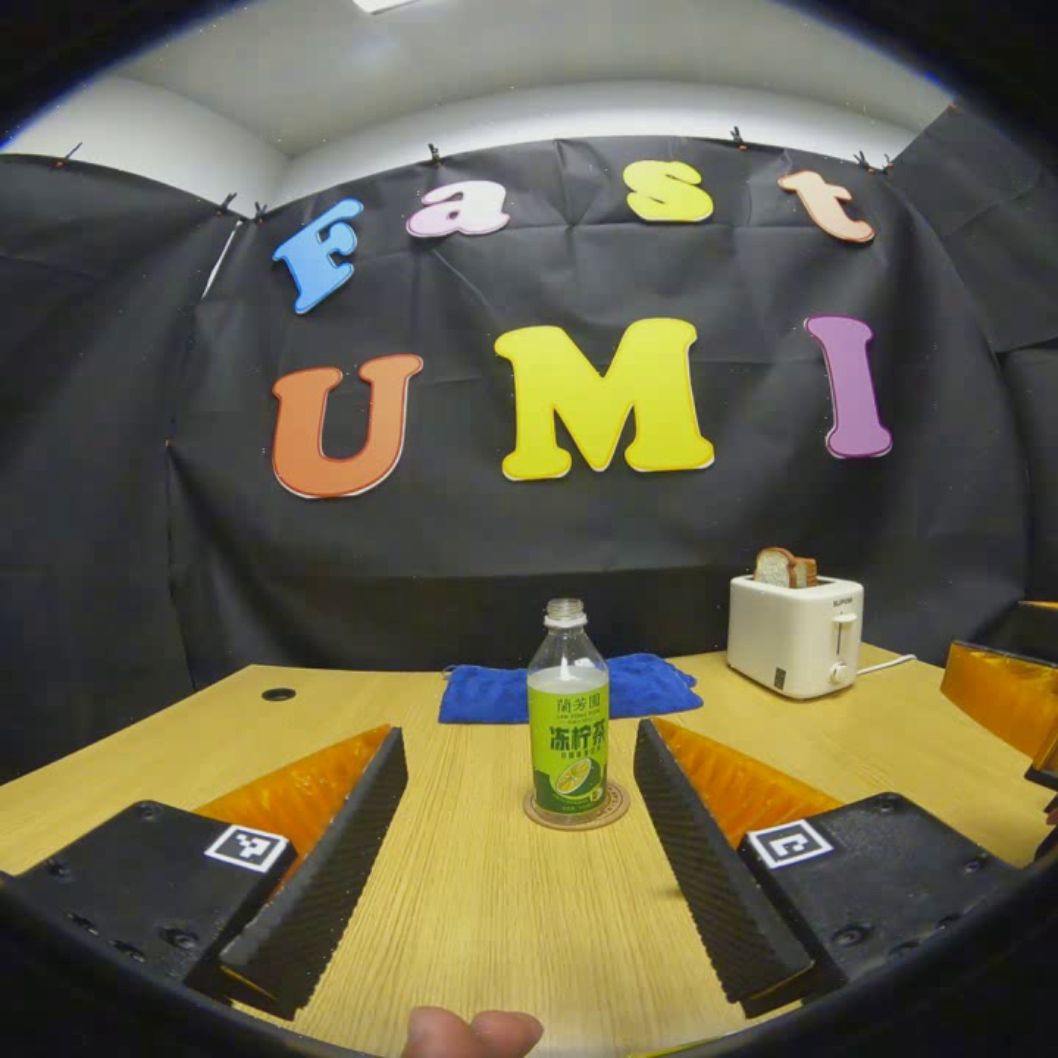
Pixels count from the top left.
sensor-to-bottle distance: 11.2 inches
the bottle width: 2.1 inches
